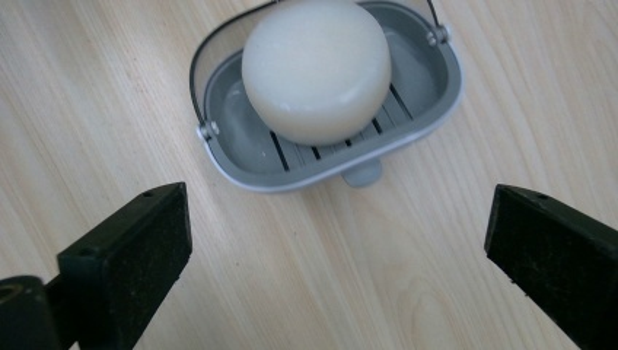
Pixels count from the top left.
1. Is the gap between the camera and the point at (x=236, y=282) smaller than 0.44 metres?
Yes.
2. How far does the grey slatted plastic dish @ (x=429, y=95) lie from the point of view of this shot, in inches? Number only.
7.3
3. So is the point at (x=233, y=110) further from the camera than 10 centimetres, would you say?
Yes.
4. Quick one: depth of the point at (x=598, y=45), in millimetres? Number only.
204
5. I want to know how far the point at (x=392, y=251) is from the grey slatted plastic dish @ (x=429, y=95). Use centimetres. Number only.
10.2
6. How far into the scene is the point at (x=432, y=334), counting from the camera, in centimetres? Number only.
21.8
